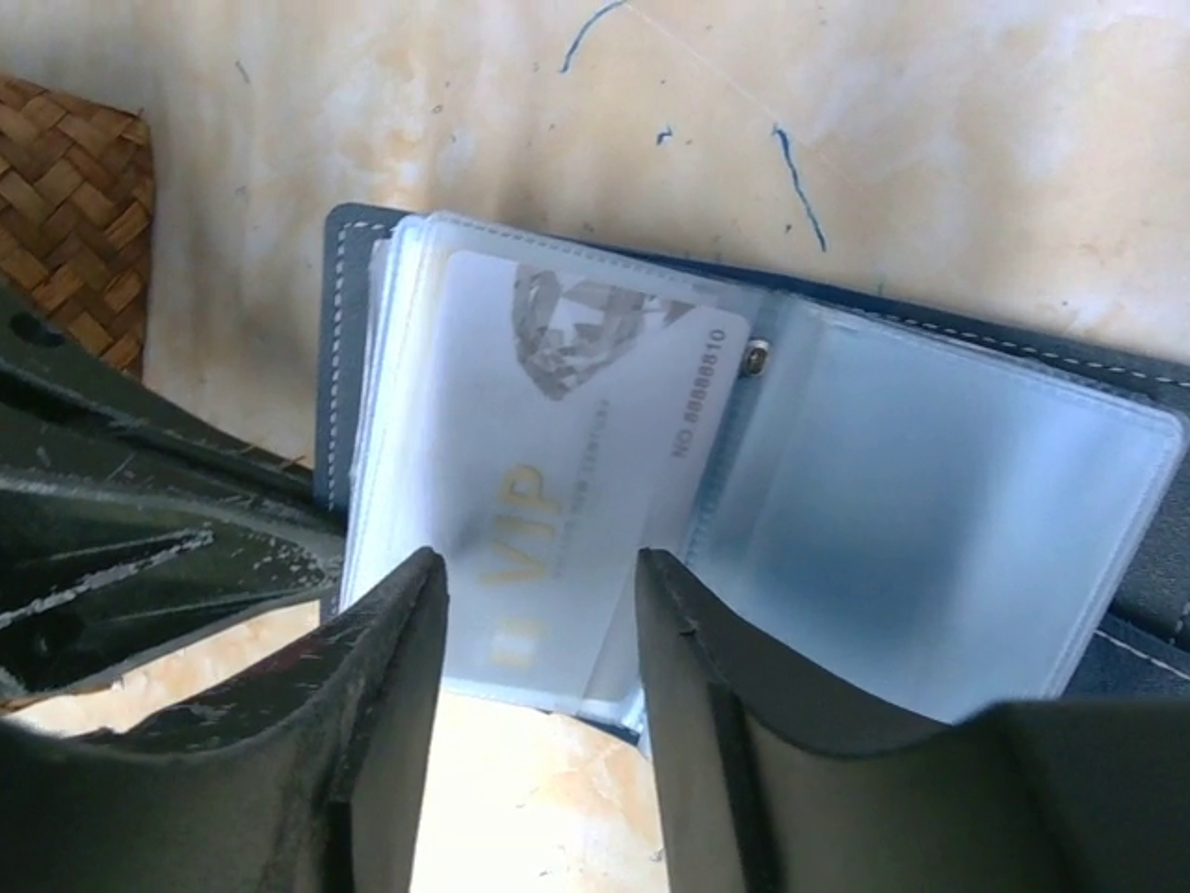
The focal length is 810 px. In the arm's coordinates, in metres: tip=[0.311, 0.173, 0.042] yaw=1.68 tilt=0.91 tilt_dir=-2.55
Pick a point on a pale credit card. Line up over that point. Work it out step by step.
Pale credit card: at (584, 367)
Spot straight below the gripper: (548, 561)
Offset right in the picture: about 0.009 m
Offset up in the picture: about 0.035 m
Picture right, in the arm's axes = (cos(yaw), sin(yaw)) = (cos(1.68), sin(1.68)) = (-0.109, 0.994)
Picture up, in the arm's axes = (-sin(yaw), cos(yaw)) = (-0.994, -0.109)
Move = offset right * picture right + offset up * picture up = 0.009 * (-0.109, 0.994) + 0.035 * (-0.994, -0.109) = (-0.036, 0.005) m
New position = tip + move = (0.311, 0.173) + (-0.036, 0.005) = (0.275, 0.178) m
Distance to move = sqrt((-0.036)^2 + 0.005^2) = 0.036 m
Lined up before moving (within 0.02 m)? 0.036 >= 0.02, so no
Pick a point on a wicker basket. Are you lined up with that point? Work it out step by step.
Wicker basket: at (21, 162)
Spot straight below the gripper: (548, 561)
Offset right in the picture: about -0.145 m
Offset up in the picture: about 0.086 m
Picture right, in the arm's axes = (cos(yaw), sin(yaw)) = (cos(1.68), sin(1.68)) = (-0.109, 0.994)
Picture up, in the arm's axes = (-sin(yaw), cos(yaw)) = (-0.994, -0.109)
Move = offset right * picture right + offset up * picture up = -0.145 * (-0.109, 0.994) + 0.086 * (-0.994, -0.109) = (-0.070, -0.154) m
New position = tip + move = (0.311, 0.173) + (-0.070, -0.154) = (0.241, 0.019) m
Distance to move = sqrt((-0.070)^2 + (-0.154)^2) = 0.169 m
Lined up (within 0.02 m)? 0.169 >= 0.02, so no
